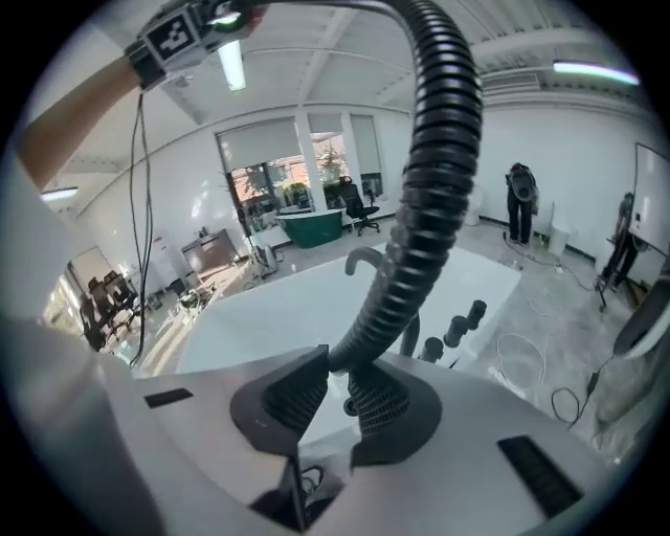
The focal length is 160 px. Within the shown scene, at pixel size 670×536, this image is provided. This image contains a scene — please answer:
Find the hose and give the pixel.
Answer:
[425,199]

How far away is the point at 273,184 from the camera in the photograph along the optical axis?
2.802m

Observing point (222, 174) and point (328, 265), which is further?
point (222, 174)

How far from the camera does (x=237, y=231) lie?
268.5 cm

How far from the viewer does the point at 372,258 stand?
23.4 centimetres

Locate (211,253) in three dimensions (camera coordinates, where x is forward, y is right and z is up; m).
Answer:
(2.307, -2.209, 0.284)

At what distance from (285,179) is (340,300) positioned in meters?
2.978

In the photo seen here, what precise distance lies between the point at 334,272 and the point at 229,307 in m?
0.615

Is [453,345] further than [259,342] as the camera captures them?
No

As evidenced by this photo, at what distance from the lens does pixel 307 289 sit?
2.854ft

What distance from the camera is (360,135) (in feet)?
9.516

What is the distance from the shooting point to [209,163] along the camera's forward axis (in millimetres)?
2020

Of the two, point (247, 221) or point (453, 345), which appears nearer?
point (453, 345)

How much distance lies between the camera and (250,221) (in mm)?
2921

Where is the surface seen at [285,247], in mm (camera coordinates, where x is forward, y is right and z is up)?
(3153, -1113, 467)

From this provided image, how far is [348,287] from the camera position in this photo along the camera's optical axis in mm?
942

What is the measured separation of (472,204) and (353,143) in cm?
277.0

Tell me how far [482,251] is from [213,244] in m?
4.161

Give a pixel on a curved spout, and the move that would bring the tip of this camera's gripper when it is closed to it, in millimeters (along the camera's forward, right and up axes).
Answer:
(364,258), offset (148, 49, 73)
